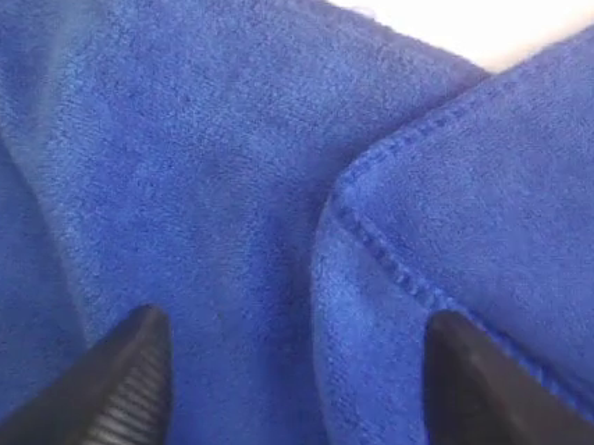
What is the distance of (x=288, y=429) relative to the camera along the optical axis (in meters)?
0.186

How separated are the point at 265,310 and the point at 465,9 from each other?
9.7 centimetres

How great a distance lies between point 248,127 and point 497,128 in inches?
2.64

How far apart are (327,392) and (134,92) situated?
0.328 ft

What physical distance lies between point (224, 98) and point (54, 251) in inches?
2.65

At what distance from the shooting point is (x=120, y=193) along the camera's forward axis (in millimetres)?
196

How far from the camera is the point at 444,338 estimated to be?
10.6 centimetres

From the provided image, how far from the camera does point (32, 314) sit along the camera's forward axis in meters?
0.204

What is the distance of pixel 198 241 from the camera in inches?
7.57

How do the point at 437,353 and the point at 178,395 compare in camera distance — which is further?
the point at 178,395

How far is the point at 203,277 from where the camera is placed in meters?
0.191

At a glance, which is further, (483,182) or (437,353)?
(483,182)

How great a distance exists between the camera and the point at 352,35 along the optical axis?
0.186 meters

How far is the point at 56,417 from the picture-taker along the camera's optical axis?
0.269ft

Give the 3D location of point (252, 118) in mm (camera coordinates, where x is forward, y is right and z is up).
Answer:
(190, -12, 29)

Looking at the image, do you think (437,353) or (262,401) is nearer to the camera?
(437,353)

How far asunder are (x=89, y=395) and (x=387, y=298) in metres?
0.104

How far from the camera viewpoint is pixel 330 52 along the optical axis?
187 millimetres

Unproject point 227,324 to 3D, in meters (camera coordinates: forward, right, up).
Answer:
(0.189, -0.019, -0.028)

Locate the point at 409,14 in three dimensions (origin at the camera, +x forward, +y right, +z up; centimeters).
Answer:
(18.2, 3.0, 5.6)
